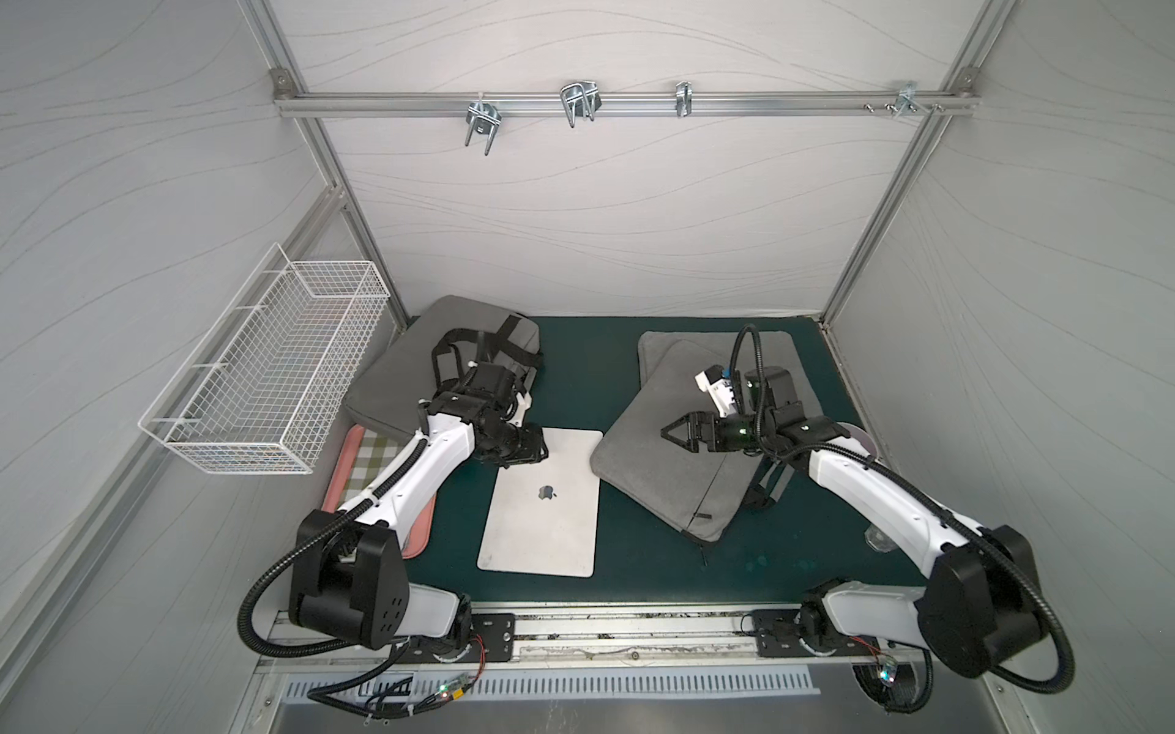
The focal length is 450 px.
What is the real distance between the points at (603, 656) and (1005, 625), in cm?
55.2
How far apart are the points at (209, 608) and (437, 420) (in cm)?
45.4
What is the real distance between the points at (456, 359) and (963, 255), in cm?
106.3
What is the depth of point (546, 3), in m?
0.724
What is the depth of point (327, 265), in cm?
77.3
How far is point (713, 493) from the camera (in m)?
0.882
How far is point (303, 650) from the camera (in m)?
0.440
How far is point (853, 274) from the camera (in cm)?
113.0
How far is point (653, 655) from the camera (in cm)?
74.5
